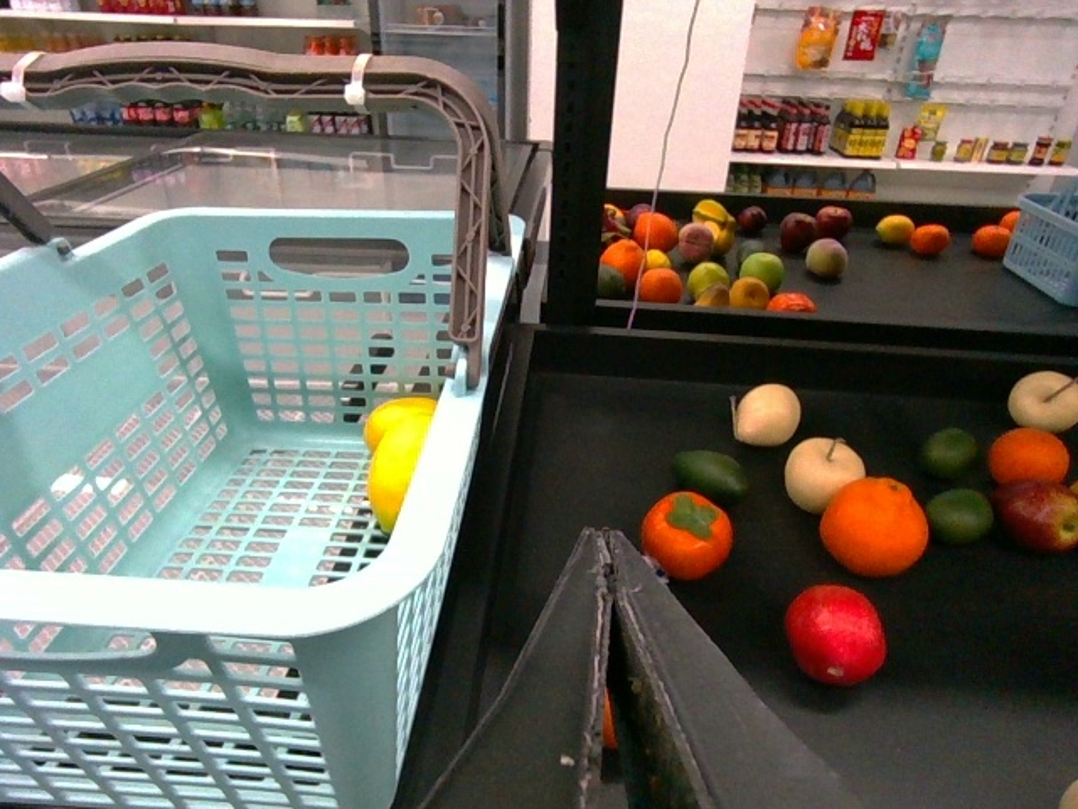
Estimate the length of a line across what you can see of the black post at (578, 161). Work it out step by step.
Actual span ≈ 7.2 cm
Edge pixels: (553, 161), (607, 163)
Apparent span = √((607 − 553)² + (163 − 161)²) = 54 px
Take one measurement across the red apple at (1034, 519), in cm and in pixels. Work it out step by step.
Actual span ≈ 7.2 cm
Edge pixels: (1034, 481), (1034, 550)
Apparent span = 550 − 481 = 69 px
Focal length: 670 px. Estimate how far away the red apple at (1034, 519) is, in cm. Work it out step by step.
Depth = focal length × actual span / apparent span = 670 × 7.2 / 69 = 69.9 cm
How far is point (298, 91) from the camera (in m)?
0.271
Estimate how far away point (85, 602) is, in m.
0.171
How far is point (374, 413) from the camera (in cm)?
51.5
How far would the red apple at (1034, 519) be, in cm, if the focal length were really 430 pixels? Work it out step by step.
Depth = focal length × actual span / apparent span = 430 × 7.2 / 69 = 44.9 cm
